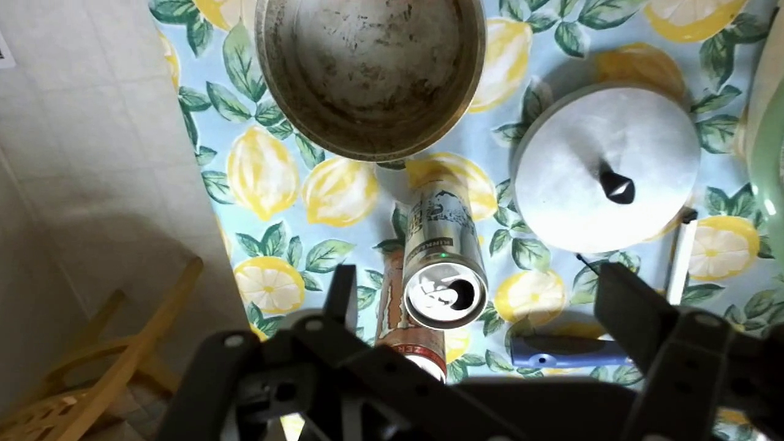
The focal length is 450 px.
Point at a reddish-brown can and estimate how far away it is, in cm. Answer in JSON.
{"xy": [392, 321], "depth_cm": 35.0}
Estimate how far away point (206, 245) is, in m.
1.374
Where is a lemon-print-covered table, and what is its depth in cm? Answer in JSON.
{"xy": [336, 190], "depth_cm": 42.7}
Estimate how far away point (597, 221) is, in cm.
40.6
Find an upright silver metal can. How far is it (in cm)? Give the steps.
Position in the image: (445, 244)
Opposite edges: (404, 255), (480, 251)
Apparent size = √((480 - 404)² + (255 - 251)²) = 76 px
Real size ≈ 5.2 cm
Distance from the camera = focal length · real size / apparent size = 450 · 5.2 / 76 = 30.8 cm
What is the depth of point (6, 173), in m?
1.274
